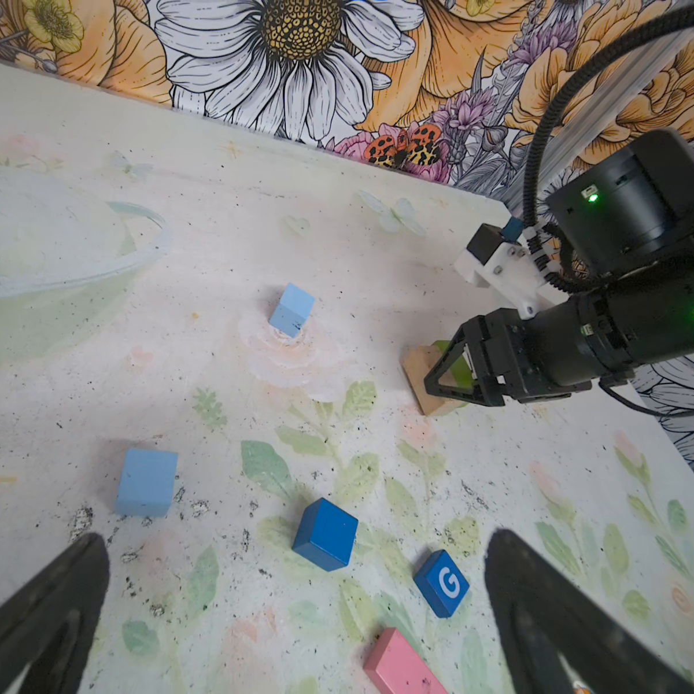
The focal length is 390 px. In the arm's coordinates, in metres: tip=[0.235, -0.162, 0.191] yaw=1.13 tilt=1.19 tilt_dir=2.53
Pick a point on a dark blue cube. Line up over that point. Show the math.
Dark blue cube: pixel (327, 528)
Spot straight below the gripper: (172, 629)
Error right in the image: about 0.085 m
Error up in the image: about 0.051 m
Image right, in the arm's axes = (cos(yaw), sin(yaw)) = (cos(1.13), sin(1.13)) = (0.427, 0.904)
Image up, in the arm's axes = (-sin(yaw), cos(yaw)) = (-0.904, 0.427)
Move = error right * image right + error up * image up = 0.085 * (0.427, 0.904) + 0.051 * (-0.904, 0.427) = (-0.010, 0.099) m
Goal = tip + move = (0.235, -0.162) + (-0.010, 0.099) = (0.225, -0.063) m
Length of the move = sqrt((-0.010)^2 + 0.099^2) = 0.100 m
Lined up before moving (within 0.02 m)? 0.100 >= 0.02, so no
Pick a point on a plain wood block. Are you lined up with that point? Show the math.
Plain wood block: pixel (419, 360)
Spot straight below the gripper: (172, 629)
Error right in the image: about 0.194 m
Error up in the image: about 0.205 m
Image right, in the arm's axes = (cos(yaw), sin(yaw)) = (cos(1.13), sin(1.13)) = (0.427, 0.904)
Image up, in the arm's axes = (-sin(yaw), cos(yaw)) = (-0.904, 0.427)
Move = error right * image right + error up * image up = 0.194 * (0.427, 0.904) + 0.205 * (-0.904, 0.427) = (-0.102, 0.263) m
Goal = tip + move = (0.235, -0.162) + (-0.102, 0.263) = (0.133, 0.101) m
Length of the move = sqrt((-0.102)^2 + 0.263^2) = 0.282 m
Lined up (within 0.02 m)? 0.282 >= 0.02, so no
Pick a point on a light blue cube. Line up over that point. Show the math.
Light blue cube: pixel (146, 493)
Spot straight below the gripper: (172, 629)
Error right in the image: about -0.031 m
Error up in the image: about 0.059 m
Image right, in the arm's axes = (cos(yaw), sin(yaw)) = (cos(1.13), sin(1.13)) = (0.427, 0.904)
Image up, in the arm's axes = (-sin(yaw), cos(yaw)) = (-0.904, 0.427)
Move = error right * image right + error up * image up = -0.031 * (0.427, 0.904) + 0.059 * (-0.904, 0.427) = (-0.067, -0.003) m
Goal = tip + move = (0.235, -0.162) + (-0.067, -0.003) = (0.168, -0.165) m
Length of the move = sqrt((-0.067)^2 + (-0.003)^2) = 0.067 m
Lined up before moving (within 0.02 m)? 0.067 >= 0.02, so no
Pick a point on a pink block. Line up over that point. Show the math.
Pink block: pixel (396, 668)
Spot straight below the gripper: (172, 629)
Error right in the image: about 0.138 m
Error up in the image: about -0.017 m
Image right, in the arm's axes = (cos(yaw), sin(yaw)) = (cos(1.13), sin(1.13)) = (0.427, 0.904)
Image up, in the arm's axes = (-sin(yaw), cos(yaw)) = (-0.904, 0.427)
Move = error right * image right + error up * image up = 0.138 * (0.427, 0.904) + (-0.017) * (-0.904, 0.427) = (0.074, 0.117) m
Goal = tip + move = (0.235, -0.162) + (0.074, 0.117) = (0.309, -0.045) m
Length of the move = sqrt(0.074^2 + 0.117^2) = 0.138 m
Lined up before moving (within 0.02 m)? 0.138 >= 0.02, so no
